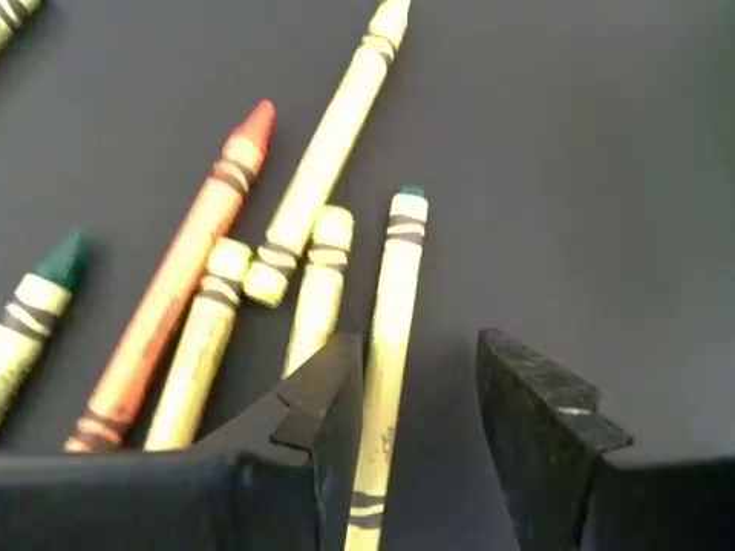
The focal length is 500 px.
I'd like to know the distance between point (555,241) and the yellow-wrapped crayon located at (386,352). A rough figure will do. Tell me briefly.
My estimate is 5 centimeters.

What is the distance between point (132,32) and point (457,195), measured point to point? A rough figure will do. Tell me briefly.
roughly 9 centimeters

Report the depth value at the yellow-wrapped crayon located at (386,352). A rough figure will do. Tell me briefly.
11 centimeters.

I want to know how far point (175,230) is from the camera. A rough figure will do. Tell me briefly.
Roughly 12 centimeters from the viewpoint.

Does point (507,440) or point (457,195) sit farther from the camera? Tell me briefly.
Probably point (457,195).

